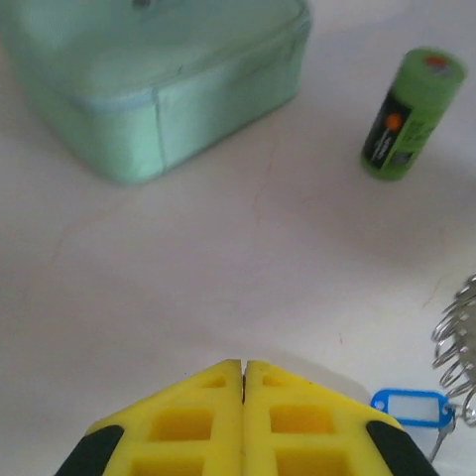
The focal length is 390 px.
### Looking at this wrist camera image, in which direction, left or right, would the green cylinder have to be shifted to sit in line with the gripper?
left

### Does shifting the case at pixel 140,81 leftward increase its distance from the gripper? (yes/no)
yes

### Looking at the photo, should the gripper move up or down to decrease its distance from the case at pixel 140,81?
up

